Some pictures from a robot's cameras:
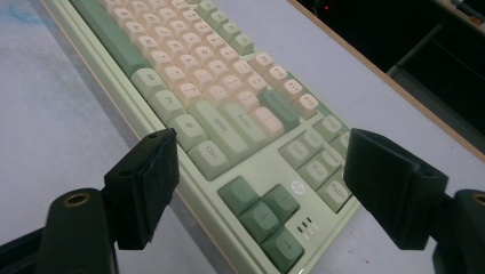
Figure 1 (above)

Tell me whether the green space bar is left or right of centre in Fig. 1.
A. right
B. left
B
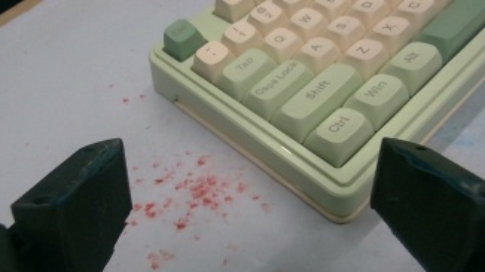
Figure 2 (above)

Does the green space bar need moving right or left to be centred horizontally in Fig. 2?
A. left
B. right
A
